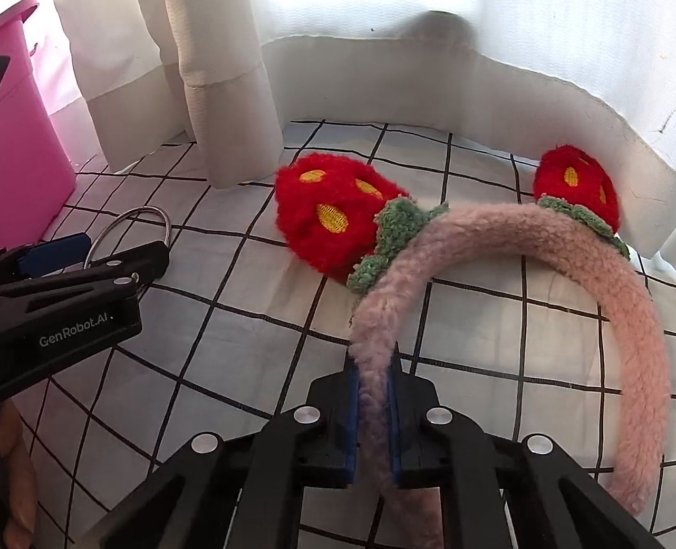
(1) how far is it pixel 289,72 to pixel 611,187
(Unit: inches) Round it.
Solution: 11
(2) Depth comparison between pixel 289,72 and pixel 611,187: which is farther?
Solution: pixel 289,72
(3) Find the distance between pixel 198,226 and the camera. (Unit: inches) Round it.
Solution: 9
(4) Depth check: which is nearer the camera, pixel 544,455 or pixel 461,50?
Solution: pixel 544,455
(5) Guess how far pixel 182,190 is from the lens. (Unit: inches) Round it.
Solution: 10
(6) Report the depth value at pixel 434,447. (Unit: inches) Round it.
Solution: 3
